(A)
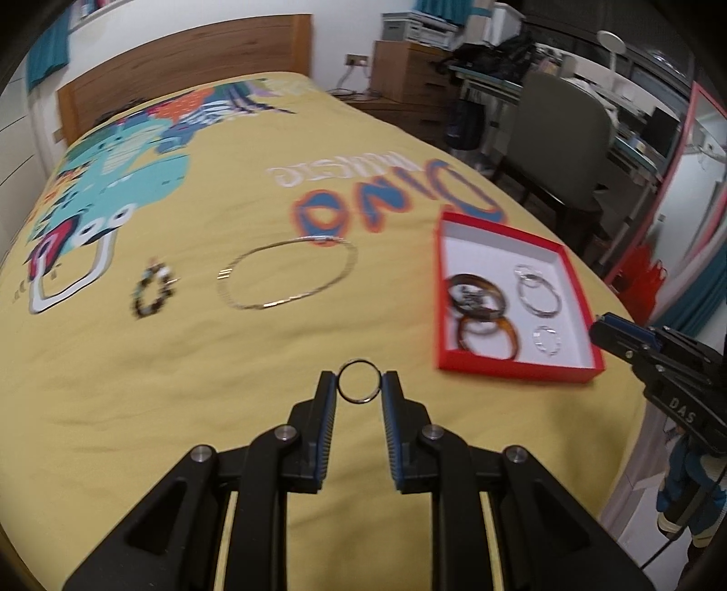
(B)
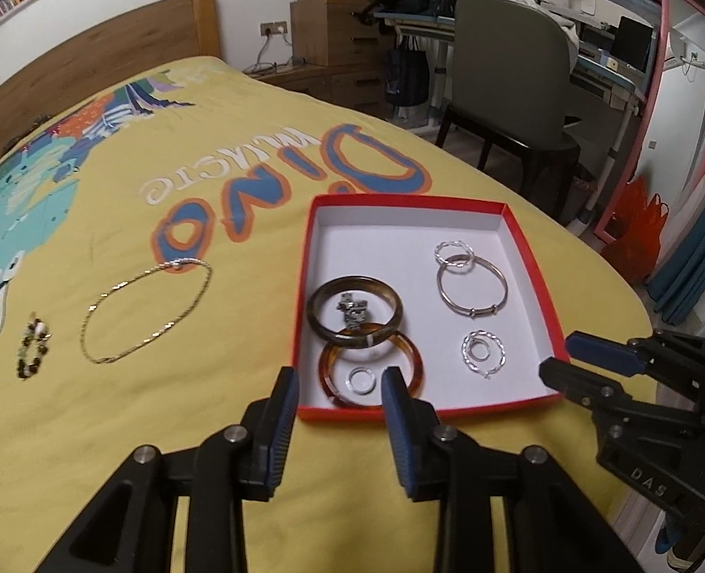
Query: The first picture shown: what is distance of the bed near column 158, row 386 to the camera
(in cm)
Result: 20.3 centimetres
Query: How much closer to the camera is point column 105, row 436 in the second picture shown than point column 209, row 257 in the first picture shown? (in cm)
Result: 12.9 centimetres
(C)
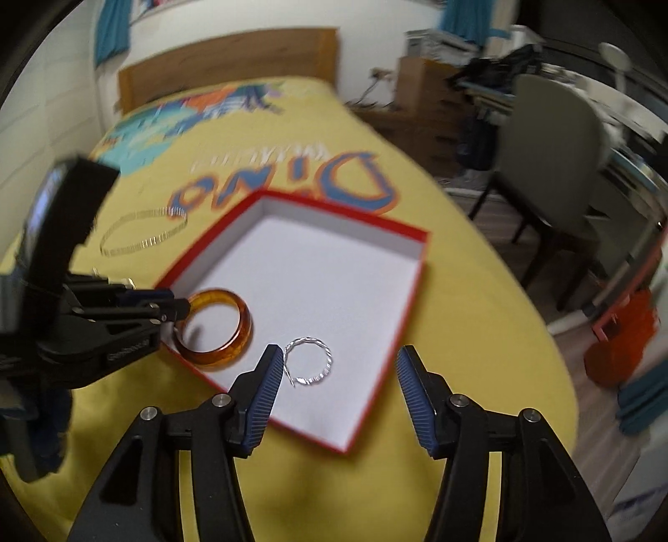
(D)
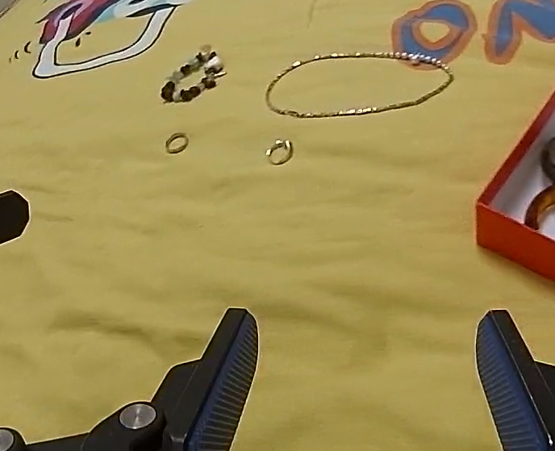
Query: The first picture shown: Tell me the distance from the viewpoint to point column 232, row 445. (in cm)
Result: 18.5 centimetres
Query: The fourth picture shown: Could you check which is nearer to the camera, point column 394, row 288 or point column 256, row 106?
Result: Point column 394, row 288
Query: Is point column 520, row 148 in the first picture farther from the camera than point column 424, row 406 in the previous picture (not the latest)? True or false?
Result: True
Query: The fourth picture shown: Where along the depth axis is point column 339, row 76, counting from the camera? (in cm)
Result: 41.4 centimetres
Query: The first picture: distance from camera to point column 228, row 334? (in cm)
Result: 24.1 centimetres
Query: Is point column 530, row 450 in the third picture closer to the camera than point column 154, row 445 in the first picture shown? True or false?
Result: True
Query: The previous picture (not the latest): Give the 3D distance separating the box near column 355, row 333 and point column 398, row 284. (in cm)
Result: 6.8 centimetres
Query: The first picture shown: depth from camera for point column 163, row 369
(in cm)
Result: 21.2 centimetres
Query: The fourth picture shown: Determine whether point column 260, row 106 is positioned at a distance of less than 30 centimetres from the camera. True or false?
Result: False
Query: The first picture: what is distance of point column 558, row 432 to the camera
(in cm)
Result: 20.1 centimetres
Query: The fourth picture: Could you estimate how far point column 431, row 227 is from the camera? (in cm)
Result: 29.5 centimetres
